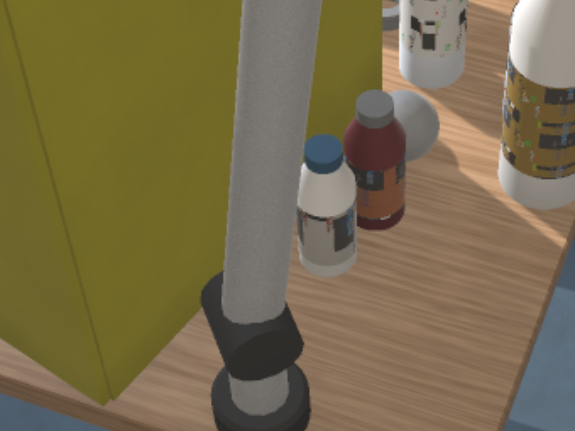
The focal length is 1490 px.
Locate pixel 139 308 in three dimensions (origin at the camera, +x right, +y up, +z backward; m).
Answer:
(-0.112, -0.071, -1.134)

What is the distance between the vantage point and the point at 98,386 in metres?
1.146

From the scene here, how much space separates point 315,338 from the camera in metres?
1.197

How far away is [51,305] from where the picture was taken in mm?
1087

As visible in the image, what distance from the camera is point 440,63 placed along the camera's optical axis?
1.336 meters

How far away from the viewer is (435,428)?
3.741 feet

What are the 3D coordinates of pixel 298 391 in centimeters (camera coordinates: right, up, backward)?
(0.8, -13.3, -112.6)

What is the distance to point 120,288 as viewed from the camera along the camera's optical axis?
3.593ft

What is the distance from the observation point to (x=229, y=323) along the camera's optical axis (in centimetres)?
103.0

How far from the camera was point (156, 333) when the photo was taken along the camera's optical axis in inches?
46.31

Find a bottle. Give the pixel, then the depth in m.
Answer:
[433,7], 1.282 m
